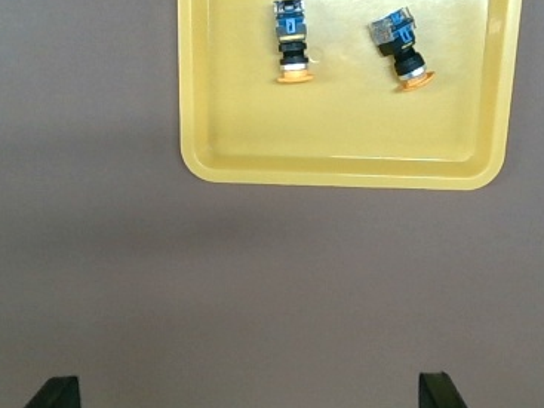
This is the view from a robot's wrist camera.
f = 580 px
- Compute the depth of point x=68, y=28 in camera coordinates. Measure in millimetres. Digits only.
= 595
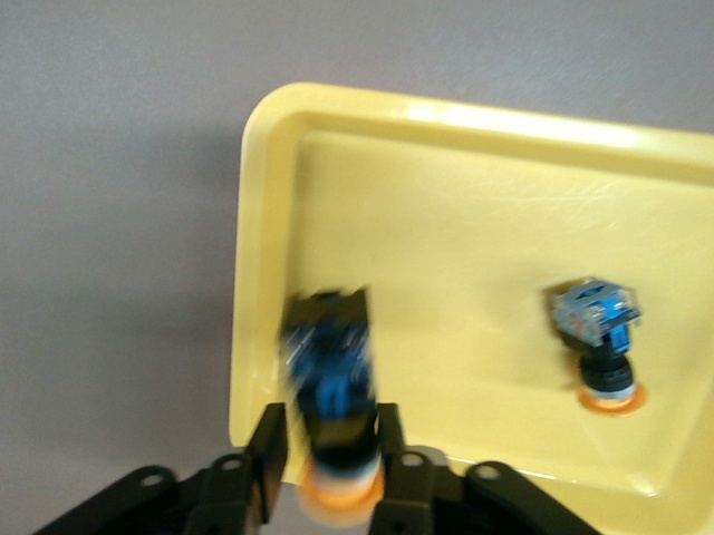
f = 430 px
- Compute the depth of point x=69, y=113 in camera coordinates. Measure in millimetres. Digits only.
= 273
